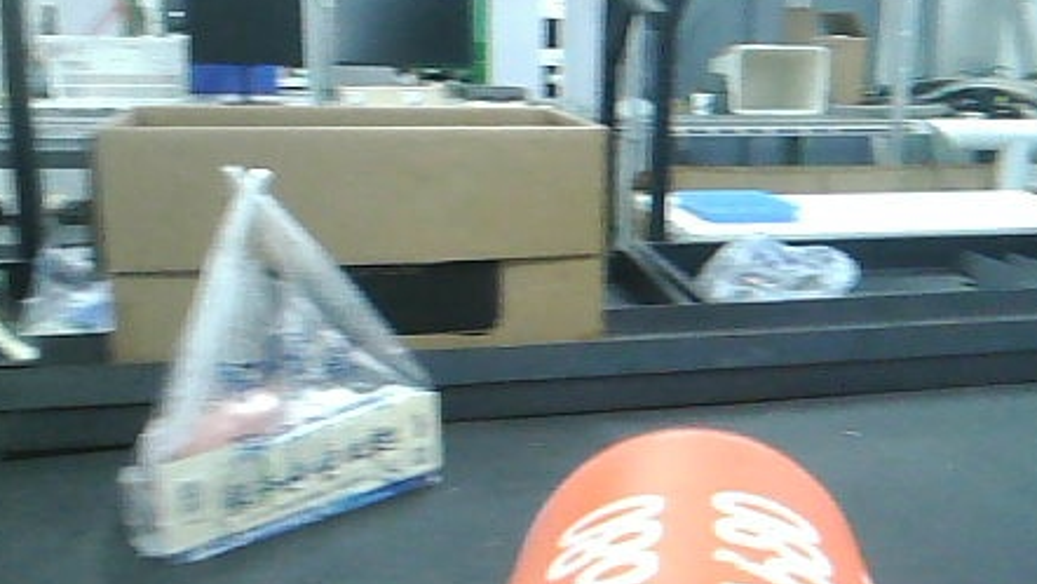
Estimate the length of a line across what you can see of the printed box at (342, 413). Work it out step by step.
Actual size ≈ 21.5 cm
Opposite edges: (177, 353), (441, 450)
Size in the image = √((441 − 177)² + (450 − 353)²) = 281 px
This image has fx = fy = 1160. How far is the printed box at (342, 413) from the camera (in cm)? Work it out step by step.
Distance = focal length × actual size / size in the image = 1160 × 21.5 / 281 = 88.8 cm
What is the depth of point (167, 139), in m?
0.953
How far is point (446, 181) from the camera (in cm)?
104.2
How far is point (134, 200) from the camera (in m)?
0.958
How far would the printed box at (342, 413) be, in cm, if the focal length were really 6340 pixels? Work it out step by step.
Distance = focal length × actual size / size in the image = 6340 × 21.5 / 281 = 485.1 cm
